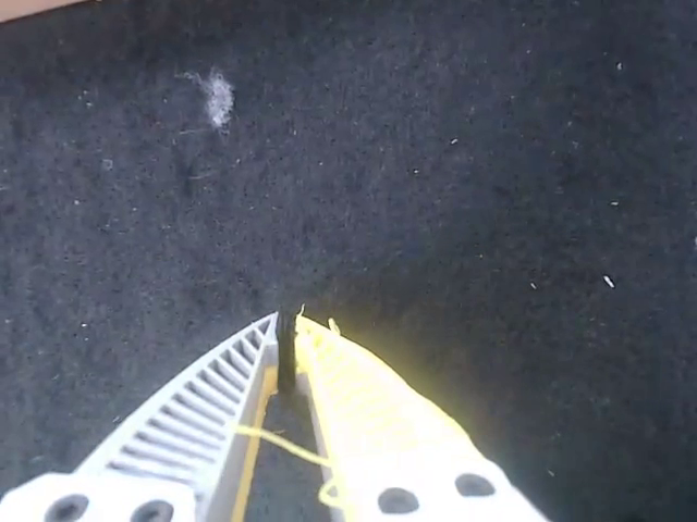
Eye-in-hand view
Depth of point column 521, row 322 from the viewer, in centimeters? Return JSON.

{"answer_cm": 13.0}

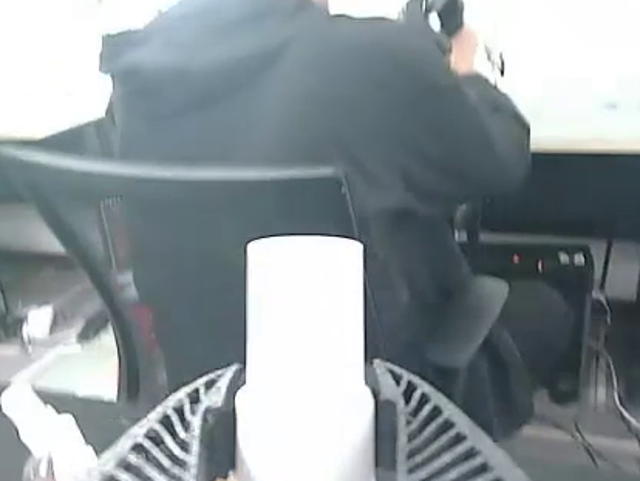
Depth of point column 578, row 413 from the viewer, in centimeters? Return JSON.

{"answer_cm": 147.3}

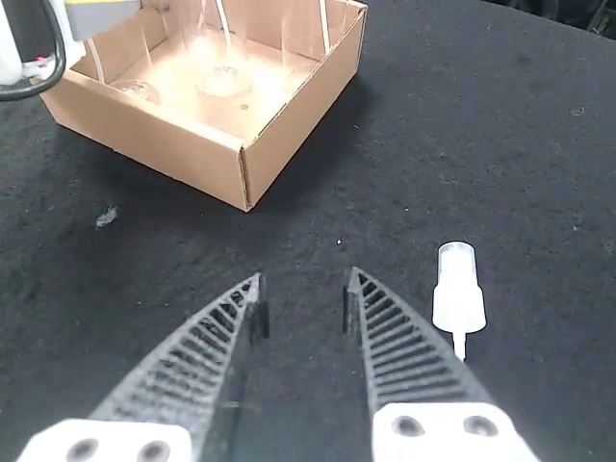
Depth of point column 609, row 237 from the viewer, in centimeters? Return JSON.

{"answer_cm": 24.4}

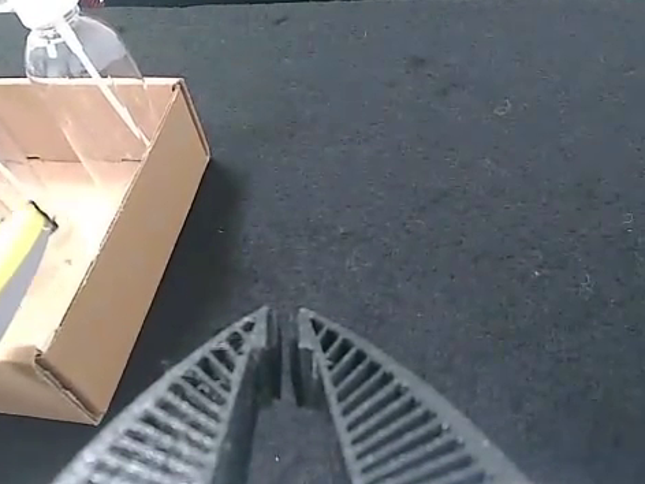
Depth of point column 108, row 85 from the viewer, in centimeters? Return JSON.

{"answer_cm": 26.2}

